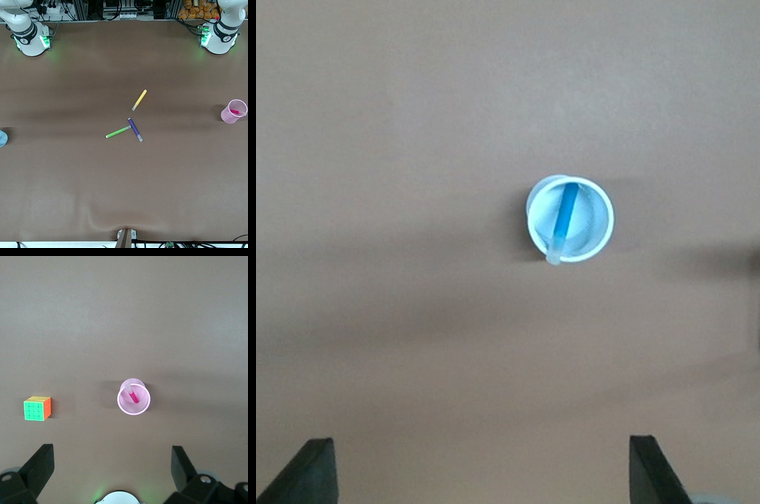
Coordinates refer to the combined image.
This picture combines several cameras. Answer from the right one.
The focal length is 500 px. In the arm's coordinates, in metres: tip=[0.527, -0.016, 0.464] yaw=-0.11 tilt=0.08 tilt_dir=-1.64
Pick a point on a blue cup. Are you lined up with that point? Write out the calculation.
Blue cup: at (599, 219)
Spot straight below the gripper: (501, 239)
Offset right in the image ≈ 0.112 m
Offset up in the image ≈ 0.028 m
Image right, in the arm's axes = (cos(yaw), sin(yaw)) = (cos(-0.11), sin(-0.11)) = (0.994, -0.110)
Image up, in the arm's axes = (-sin(yaw), cos(yaw)) = (0.110, 0.994)
Move = offset right × image right + offset up × image up = 0.112 × (0.994, -0.110) + 0.028 × (0.110, 0.994) = (0.114, 0.016) m
Target = tip + move = (0.527, -0.016) + (0.114, 0.016) = (0.641, 0.000) m
Length of the move = √(0.114² + 0.016²) = 0.115 m
Lined up (within 0.02 m)? 0.115 ≥ 0.02, so no
